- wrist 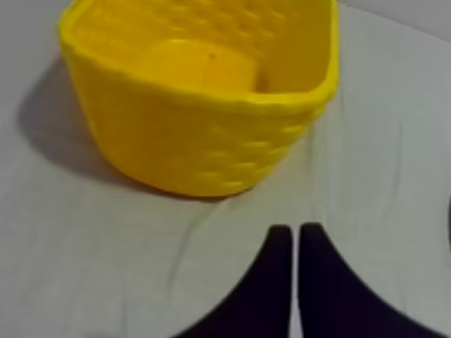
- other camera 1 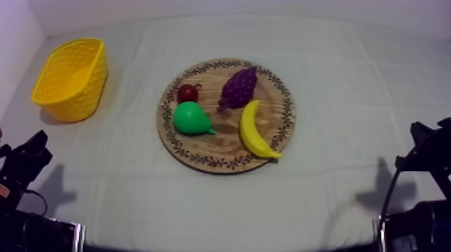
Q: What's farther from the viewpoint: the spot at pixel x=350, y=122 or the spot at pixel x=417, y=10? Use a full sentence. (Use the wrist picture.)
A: Ranking the spot at pixel x=350, y=122 and the spot at pixel x=417, y=10 by depth, the farther comes out as the spot at pixel x=417, y=10.
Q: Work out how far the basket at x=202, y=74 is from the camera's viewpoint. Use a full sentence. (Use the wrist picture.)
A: Measured from the camera, the basket at x=202, y=74 is 47.9cm away.
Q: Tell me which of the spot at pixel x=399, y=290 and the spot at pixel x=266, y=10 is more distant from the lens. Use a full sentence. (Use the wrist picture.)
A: Ranking the spot at pixel x=399, y=290 and the spot at pixel x=266, y=10 by depth, the farther comes out as the spot at pixel x=266, y=10.
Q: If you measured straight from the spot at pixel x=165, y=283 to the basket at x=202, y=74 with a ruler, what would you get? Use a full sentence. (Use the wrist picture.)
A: Measured point to point, the spot at pixel x=165, y=283 and the basket at x=202, y=74 are 24.6cm apart.
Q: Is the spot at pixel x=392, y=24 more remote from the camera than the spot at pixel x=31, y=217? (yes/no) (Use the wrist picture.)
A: yes
